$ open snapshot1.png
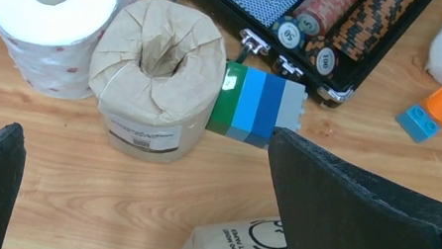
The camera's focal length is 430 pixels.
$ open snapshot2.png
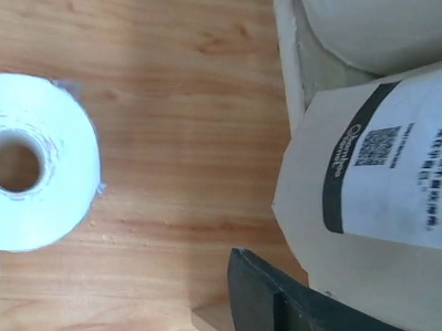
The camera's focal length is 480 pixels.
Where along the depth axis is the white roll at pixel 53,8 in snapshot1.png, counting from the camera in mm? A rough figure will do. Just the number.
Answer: 310
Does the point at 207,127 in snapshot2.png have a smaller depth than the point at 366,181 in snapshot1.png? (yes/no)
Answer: No.
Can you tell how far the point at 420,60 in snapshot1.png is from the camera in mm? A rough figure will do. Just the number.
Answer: 496
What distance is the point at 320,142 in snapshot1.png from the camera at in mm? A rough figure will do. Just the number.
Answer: 442
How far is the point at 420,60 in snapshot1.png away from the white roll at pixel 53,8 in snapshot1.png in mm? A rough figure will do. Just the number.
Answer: 389
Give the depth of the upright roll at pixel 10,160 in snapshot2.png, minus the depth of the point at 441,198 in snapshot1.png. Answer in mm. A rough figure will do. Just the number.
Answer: -152
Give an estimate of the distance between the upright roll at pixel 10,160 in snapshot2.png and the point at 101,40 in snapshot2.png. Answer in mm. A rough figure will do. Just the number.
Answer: 161
